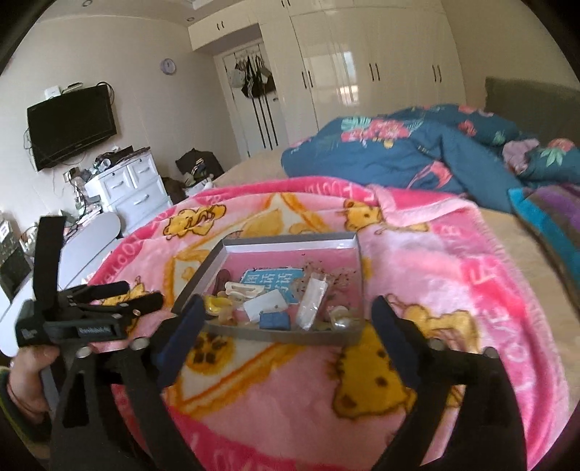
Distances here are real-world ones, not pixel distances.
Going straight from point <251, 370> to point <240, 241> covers 29.9 cm.
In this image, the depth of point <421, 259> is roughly 33.9 cm.
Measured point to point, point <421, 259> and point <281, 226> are 34.9 cm apart.
